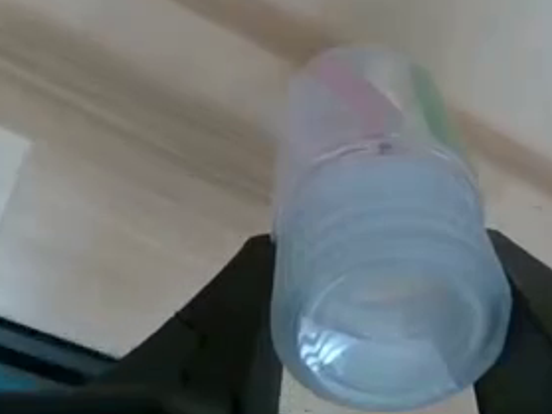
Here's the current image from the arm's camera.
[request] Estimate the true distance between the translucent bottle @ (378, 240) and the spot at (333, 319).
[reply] About 0.012m.
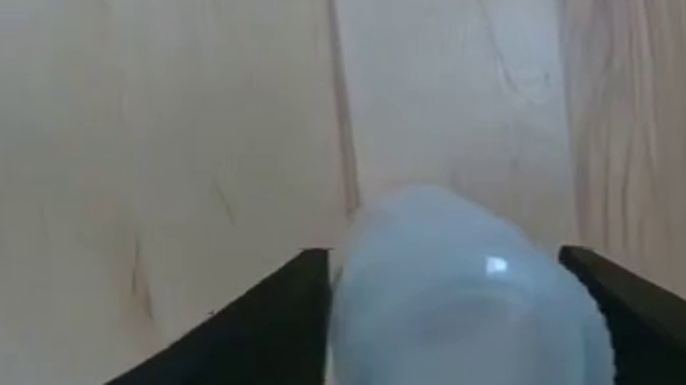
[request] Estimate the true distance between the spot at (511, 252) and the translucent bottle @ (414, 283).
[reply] About 0.012m.
